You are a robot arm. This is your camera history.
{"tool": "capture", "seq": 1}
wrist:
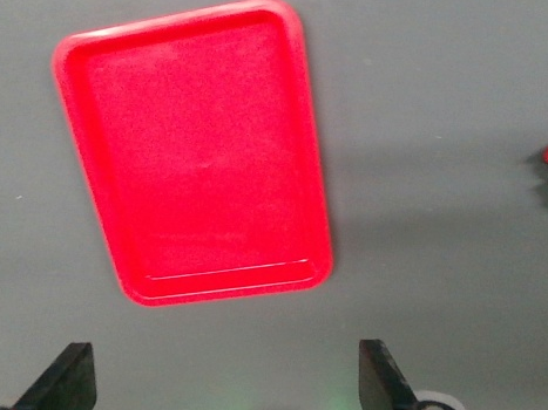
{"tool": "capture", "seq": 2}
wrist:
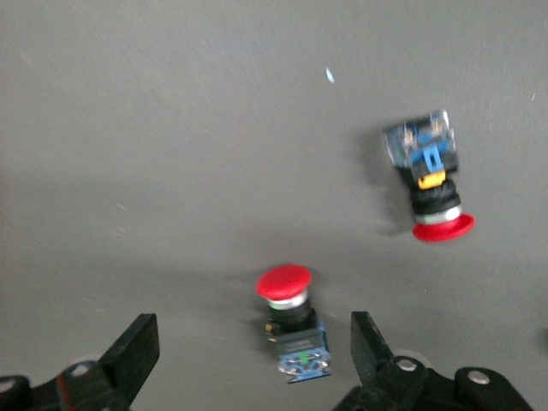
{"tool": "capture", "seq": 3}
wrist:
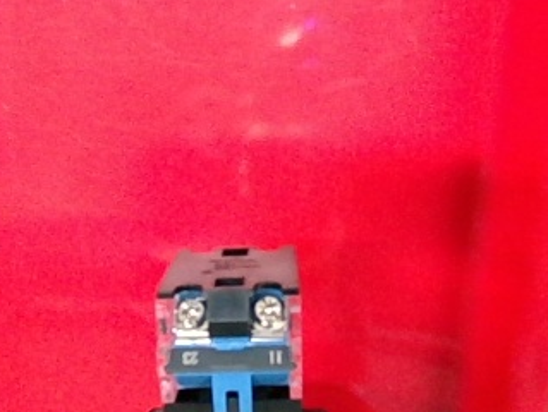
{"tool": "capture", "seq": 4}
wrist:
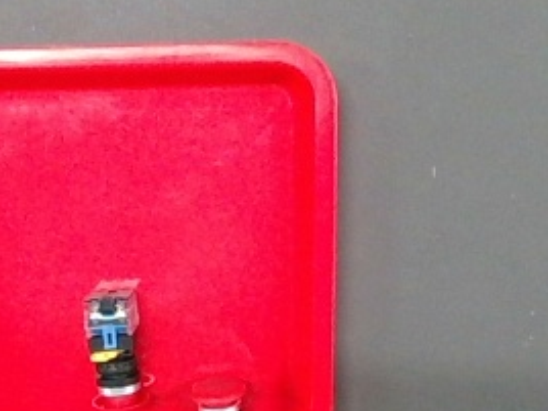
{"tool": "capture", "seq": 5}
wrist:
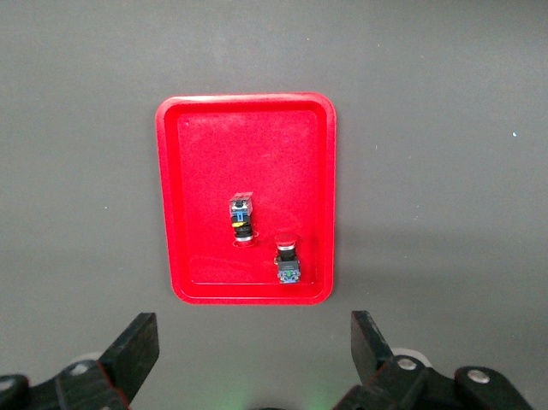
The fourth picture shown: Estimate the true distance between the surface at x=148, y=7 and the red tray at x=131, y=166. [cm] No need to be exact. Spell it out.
Ten centimetres
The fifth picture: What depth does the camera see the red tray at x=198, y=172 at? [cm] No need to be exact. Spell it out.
Fifty-three centimetres
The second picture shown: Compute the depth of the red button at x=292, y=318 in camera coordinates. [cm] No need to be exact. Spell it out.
Twenty-three centimetres
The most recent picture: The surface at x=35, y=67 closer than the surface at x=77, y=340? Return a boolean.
True
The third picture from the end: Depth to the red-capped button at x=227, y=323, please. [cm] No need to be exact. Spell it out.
Thirteen centimetres
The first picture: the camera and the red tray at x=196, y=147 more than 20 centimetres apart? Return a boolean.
True
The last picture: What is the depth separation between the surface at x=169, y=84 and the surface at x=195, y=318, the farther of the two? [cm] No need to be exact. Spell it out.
Nine centimetres
